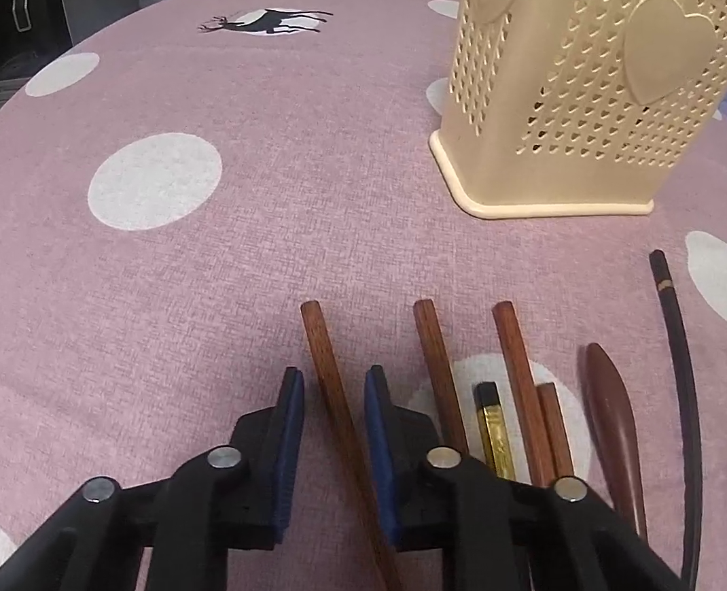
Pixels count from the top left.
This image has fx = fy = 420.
Q1. Depth check: is the brown spoon handle at (615, 429) in front of the pink dotted tablecloth at (197, 260) from the camera's point of view?
A1. Yes

Q2. ok so the cream perforated utensil holder at (592, 55) and the black chopstick at (683, 374), which one is further away from the camera in this shot
A2. The black chopstick

Q3. If you stretched a string from the brown wooden chopstick at (344, 429) straight to the spot at (532, 154), how long would it be? No need to be exact. Don't use digits.
A3. Twelve centimetres

Q4. Guess how far the brown wooden chopstick at (344, 429) is from the lens. No need to be exact. Don't use digits.
A4. Twelve centimetres

Q5. So which is further, the spot at (155, 160) or the spot at (532, 154)?
A5. The spot at (155, 160)

Q6. The spot at (588, 427) is how far from the camera? No need to be exact. Don't use digits.
A6. Thirteen centimetres

Q7. Let me know the depth of the spot at (445, 292). No need to be exact. Don't use digits.
A7. Fifteen centimetres

Q8. How far away from the viewer does the spot at (308, 251) sit? No need to be exact. Don't use digits.
A8. Sixteen centimetres

